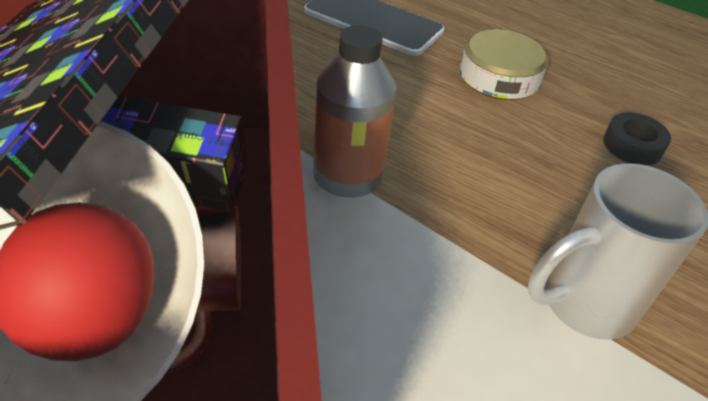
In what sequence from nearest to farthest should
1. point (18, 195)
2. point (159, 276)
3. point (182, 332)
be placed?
point (18, 195)
point (182, 332)
point (159, 276)

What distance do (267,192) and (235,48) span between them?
117 millimetres

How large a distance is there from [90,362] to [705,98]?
63.4 cm

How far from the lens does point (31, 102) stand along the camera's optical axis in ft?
0.81

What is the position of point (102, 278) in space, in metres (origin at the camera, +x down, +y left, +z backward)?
(0.034, 0.110, -0.266)

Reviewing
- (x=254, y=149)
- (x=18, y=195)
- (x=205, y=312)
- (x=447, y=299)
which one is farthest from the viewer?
(x=254, y=149)

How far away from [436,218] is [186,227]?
0.23 m

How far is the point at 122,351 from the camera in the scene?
32.0cm

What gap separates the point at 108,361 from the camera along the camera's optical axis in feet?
1.05

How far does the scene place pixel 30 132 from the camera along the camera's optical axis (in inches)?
9.01

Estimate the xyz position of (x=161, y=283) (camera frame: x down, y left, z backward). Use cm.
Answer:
(4.5, 10.3, -32.7)

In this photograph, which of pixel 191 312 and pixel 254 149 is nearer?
pixel 191 312

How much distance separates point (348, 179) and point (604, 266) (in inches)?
7.86

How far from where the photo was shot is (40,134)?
23.2cm

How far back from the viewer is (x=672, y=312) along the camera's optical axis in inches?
17.38

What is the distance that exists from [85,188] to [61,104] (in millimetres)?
108

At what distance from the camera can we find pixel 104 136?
321 mm

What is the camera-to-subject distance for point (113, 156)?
329mm

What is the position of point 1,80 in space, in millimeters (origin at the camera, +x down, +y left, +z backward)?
(-58, 170, -294)

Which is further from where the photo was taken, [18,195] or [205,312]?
[205,312]

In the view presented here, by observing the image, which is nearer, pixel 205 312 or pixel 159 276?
pixel 159 276

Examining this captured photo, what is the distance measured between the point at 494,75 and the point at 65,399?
0.46 metres

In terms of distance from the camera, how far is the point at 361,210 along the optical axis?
1.604ft
